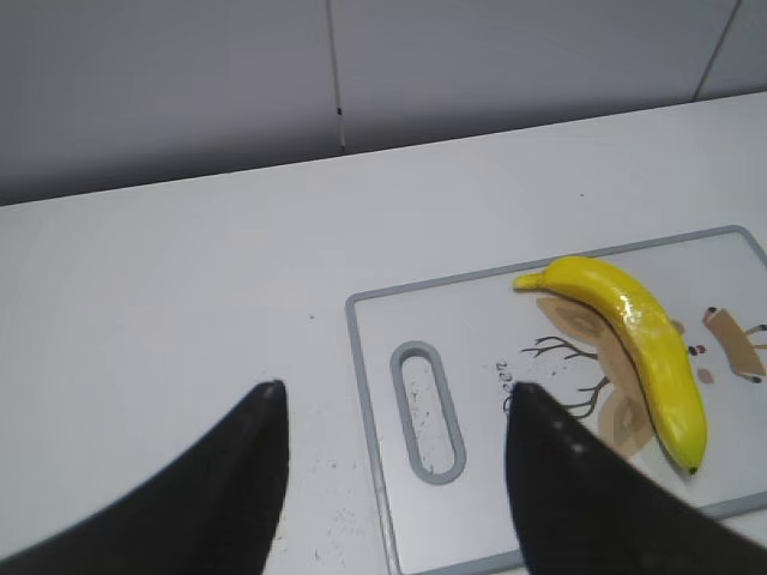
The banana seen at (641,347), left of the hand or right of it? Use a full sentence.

Relative to the end effector, the banana seen at (641,347) falls on the right.

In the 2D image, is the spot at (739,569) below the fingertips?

Yes.

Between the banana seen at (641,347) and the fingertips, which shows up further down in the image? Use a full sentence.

In the image, the fingertips appear further down.

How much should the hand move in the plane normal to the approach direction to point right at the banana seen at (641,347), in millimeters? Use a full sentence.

The alignment correction needed for the banana seen at (641,347) in the gripper's frame is 180 mm right and 130 mm down.

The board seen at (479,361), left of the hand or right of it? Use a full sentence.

Relative to the end effector, the board seen at (479,361) falls on the right.

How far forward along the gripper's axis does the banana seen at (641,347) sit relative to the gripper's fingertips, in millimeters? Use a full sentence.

The approach-axis offset between the TCP and the banana seen at (641,347) is 282 mm.

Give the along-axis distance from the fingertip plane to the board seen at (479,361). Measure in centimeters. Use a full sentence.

For the fingertips to be even with the board seen at (479,361), the arm must advance 30.6 cm.

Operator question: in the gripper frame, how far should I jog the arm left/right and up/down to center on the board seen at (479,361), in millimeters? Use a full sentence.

The in-plane displacement from the gripper axis to the board seen at (479,361) amounts to 68 mm right and 156 mm down.

